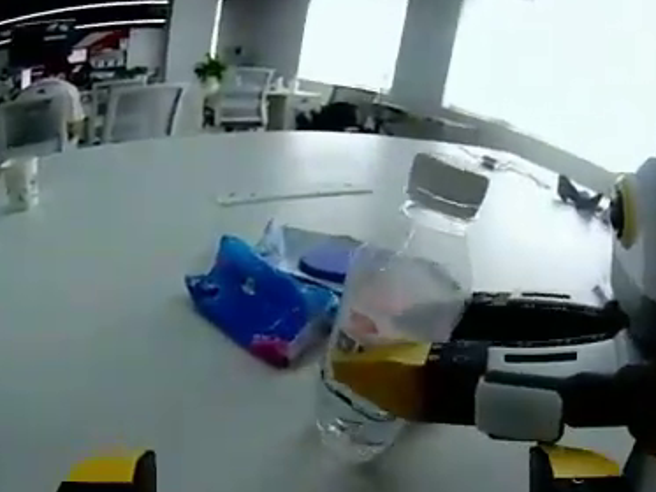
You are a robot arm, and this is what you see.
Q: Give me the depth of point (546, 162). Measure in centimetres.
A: 217.2
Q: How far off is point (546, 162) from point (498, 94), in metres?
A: 0.651
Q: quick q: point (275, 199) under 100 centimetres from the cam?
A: yes
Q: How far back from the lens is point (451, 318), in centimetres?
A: 14.7
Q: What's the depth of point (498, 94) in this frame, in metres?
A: 2.420
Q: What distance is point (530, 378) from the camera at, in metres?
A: 0.099
